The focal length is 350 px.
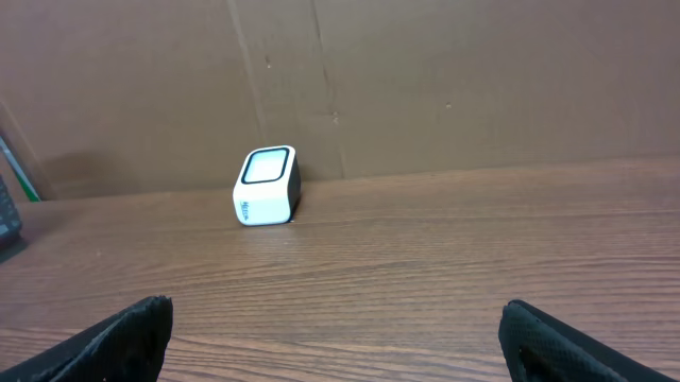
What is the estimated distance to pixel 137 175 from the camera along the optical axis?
77.8 cm

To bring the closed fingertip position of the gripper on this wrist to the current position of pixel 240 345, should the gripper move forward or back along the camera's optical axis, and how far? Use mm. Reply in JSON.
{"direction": "forward", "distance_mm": 233}

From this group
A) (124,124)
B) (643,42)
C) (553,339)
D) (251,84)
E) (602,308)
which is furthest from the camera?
(124,124)

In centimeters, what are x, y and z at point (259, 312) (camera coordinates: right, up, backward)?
(-8.2, -13.0, -36.4)

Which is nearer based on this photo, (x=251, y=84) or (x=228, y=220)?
(x=228, y=220)

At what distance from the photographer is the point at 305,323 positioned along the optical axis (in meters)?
0.340

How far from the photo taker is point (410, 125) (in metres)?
0.586

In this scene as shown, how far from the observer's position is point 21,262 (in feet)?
1.869

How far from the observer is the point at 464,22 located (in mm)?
501

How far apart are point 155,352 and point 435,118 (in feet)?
1.804

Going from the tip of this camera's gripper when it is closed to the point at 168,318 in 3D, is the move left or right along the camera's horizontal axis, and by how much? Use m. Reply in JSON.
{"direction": "left", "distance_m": 0.047}

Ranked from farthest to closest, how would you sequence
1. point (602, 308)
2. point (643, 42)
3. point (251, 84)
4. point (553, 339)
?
point (251, 84) → point (643, 42) → point (602, 308) → point (553, 339)

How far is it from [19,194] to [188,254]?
0.754m

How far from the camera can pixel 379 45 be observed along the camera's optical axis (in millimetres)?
541

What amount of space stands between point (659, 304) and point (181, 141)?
2.471 feet

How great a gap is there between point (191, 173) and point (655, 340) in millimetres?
747

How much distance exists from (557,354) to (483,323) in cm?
26.0

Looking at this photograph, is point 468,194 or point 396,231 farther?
point 468,194

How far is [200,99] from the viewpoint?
0.657 m

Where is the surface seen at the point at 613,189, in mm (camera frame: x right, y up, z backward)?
(370, 0, -457)

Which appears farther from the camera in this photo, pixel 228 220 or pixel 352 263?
pixel 228 220

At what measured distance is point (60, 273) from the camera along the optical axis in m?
0.514

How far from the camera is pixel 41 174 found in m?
0.854

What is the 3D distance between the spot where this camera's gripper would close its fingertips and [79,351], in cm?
5.7

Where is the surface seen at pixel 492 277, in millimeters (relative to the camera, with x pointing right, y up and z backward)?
(159, -90, -351)

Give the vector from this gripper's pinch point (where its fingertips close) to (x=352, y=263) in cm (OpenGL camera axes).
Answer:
(1.8, -5.4, -31.7)

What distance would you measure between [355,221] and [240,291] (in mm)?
186
